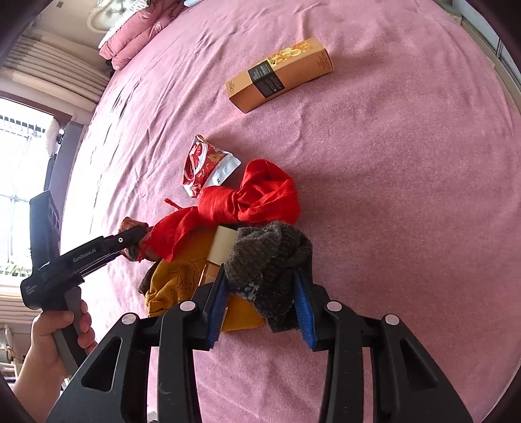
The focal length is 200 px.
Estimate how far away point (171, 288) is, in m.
0.19
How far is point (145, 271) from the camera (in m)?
0.28
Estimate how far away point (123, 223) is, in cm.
21.0
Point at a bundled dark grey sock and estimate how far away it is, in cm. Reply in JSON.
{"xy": [264, 257], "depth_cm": 10.6}
